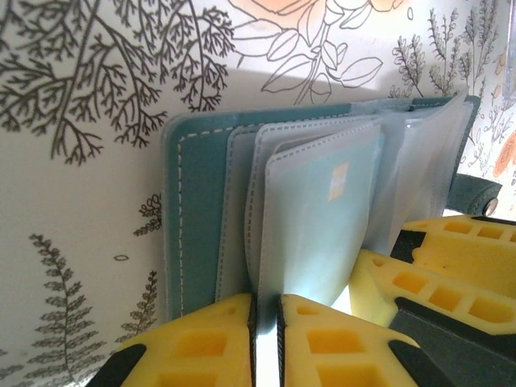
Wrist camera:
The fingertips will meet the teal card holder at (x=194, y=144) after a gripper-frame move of 0.016 m left, 0.052 m up and 0.004 m back.
